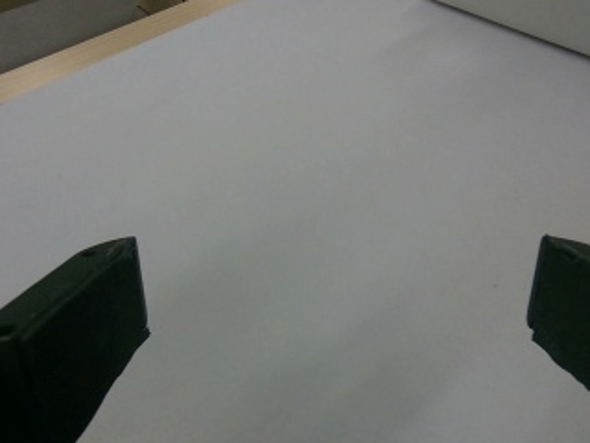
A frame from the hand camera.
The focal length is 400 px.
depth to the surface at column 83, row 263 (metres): 0.078
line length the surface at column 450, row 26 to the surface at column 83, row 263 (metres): 0.374
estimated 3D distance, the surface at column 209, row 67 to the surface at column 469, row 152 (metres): 0.220
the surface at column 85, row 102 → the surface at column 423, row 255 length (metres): 0.282
